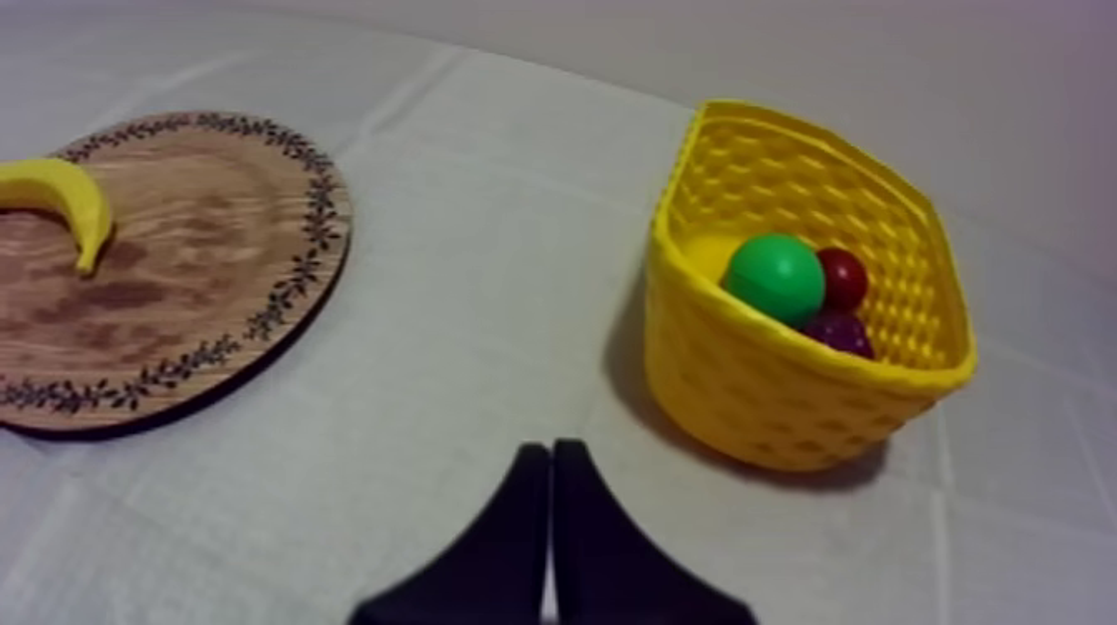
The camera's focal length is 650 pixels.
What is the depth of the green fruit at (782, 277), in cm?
39.9
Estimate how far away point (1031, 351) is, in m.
0.463
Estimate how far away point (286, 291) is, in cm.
33.5
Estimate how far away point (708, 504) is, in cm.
30.8
